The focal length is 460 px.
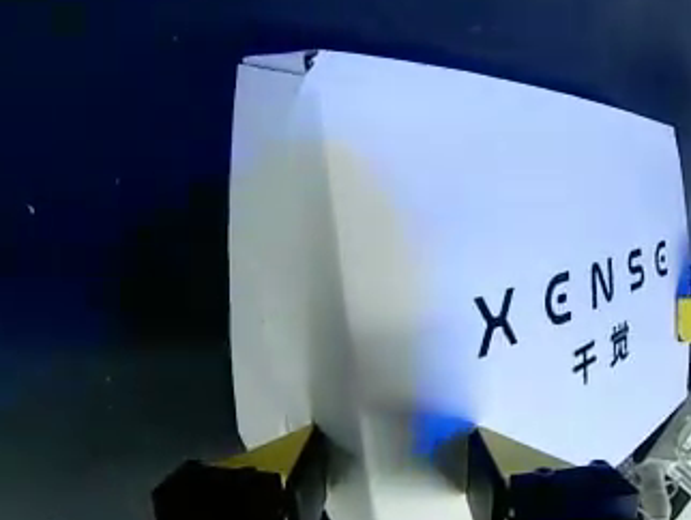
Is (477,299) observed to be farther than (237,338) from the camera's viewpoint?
No

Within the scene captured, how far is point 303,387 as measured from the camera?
118 mm

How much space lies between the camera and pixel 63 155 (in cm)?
10.4

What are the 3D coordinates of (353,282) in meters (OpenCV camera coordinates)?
(0.002, 0.005, 0.098)

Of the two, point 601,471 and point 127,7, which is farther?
point 127,7

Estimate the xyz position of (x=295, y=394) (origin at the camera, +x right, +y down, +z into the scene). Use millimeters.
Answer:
(-15, 37, 123)

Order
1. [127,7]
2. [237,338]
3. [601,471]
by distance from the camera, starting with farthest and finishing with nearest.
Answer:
1. [237,338]
2. [127,7]
3. [601,471]

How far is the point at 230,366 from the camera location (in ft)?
0.534

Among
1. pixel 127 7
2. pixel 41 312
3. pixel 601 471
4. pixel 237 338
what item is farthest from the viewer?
pixel 237 338

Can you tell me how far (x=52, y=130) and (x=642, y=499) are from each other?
2.024m

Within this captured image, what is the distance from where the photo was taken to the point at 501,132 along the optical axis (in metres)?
0.119

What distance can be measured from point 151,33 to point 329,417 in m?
0.110

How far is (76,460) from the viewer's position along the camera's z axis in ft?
0.476

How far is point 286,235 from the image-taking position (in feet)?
0.362

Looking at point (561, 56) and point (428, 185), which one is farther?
point (561, 56)

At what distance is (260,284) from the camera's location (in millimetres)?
126

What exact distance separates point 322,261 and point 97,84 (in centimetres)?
7.6

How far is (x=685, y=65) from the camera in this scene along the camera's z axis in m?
0.223

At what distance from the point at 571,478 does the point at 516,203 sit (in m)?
0.079

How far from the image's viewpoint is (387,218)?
0.334 ft

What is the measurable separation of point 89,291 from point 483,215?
0.389 feet

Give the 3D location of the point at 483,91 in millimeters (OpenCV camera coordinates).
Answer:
(37, -47, 115)

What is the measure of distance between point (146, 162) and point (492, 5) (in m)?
0.130
